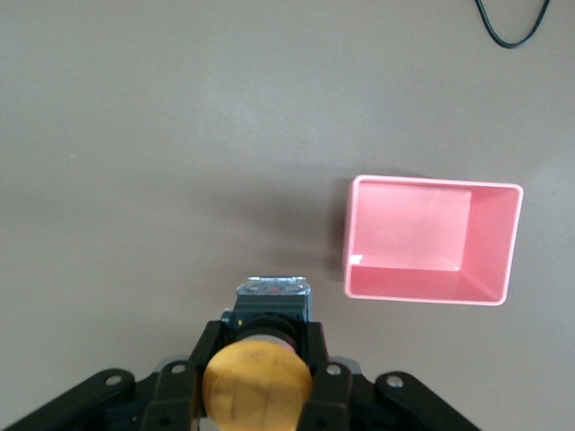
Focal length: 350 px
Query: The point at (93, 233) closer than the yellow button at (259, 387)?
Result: nope
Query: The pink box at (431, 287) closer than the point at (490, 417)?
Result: yep
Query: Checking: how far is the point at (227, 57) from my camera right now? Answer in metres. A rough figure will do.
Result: The z-distance from the camera to the point at (227, 57) is 0.34 metres.
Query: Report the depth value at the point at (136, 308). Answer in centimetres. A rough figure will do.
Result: The camera is separated from the point at (136, 308) by 39 centimetres.
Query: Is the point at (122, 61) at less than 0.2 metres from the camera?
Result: nope
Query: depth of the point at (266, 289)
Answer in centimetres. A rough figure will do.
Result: The depth of the point at (266, 289) is 18 centimetres.
